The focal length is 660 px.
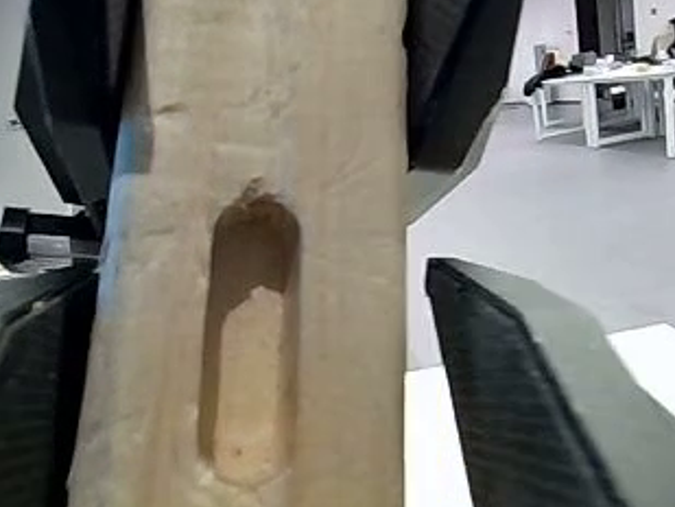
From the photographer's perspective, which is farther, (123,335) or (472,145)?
(472,145)

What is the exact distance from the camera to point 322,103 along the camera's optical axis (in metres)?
0.087

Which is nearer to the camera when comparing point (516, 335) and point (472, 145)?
point (516, 335)

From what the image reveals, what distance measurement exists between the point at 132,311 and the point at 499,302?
0.044 m

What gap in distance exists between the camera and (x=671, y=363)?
0.758m

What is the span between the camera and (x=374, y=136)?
8.8 centimetres

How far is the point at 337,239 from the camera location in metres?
0.084

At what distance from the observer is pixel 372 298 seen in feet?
0.272

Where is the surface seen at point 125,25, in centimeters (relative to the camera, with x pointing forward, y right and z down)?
(8.5, -2.8, -3.0)

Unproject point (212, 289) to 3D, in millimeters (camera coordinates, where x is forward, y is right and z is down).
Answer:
(83, -16, 5)

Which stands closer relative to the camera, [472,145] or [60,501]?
[60,501]

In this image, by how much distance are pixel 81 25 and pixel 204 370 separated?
4.5cm

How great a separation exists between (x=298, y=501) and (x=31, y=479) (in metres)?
0.029

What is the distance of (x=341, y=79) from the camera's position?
0.291 ft

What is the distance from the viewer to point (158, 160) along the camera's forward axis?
8.1 cm

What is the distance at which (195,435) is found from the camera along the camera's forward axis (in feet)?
0.247

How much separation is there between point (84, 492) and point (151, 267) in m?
0.027

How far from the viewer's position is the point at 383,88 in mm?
89

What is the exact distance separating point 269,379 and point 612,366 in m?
0.037

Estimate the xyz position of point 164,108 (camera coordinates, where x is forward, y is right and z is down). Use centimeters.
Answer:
(8.3, -2.2, -1.9)
